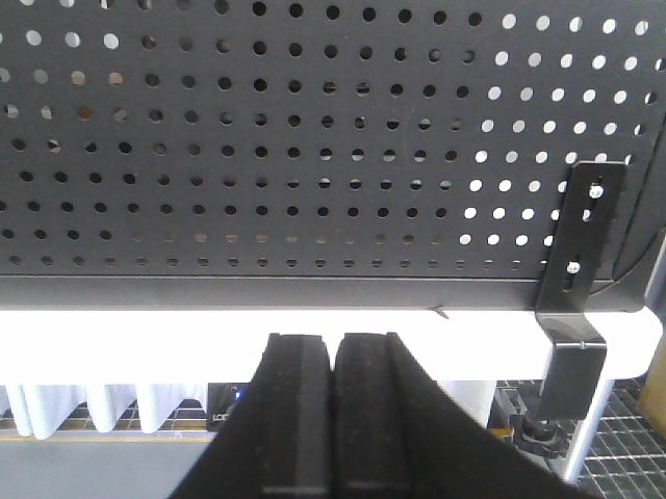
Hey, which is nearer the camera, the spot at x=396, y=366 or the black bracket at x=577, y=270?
spot at x=396, y=366

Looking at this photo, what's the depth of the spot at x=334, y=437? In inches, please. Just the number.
3.0

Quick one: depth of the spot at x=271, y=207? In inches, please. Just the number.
10.5

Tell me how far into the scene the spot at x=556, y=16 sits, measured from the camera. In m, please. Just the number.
0.232

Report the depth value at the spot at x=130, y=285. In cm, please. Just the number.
28.2

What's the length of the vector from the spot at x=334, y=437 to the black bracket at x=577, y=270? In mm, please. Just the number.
255

